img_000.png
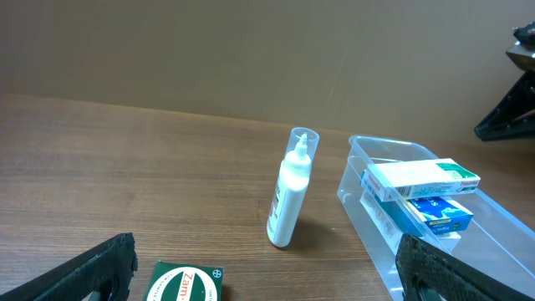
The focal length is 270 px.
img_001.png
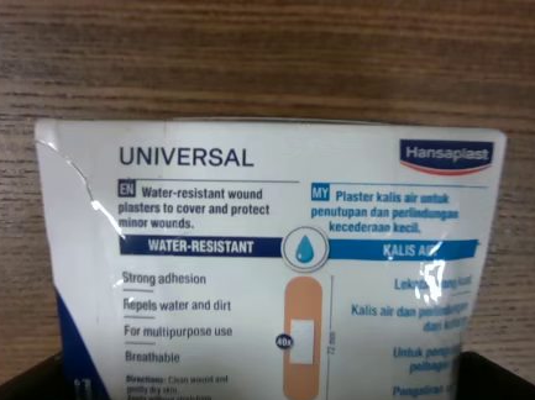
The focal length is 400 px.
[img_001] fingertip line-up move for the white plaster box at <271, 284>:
left: 0.1cm, up: 3.3cm
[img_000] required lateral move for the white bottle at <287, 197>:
right
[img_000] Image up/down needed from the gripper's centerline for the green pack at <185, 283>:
down
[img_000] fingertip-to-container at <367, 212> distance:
28.5cm
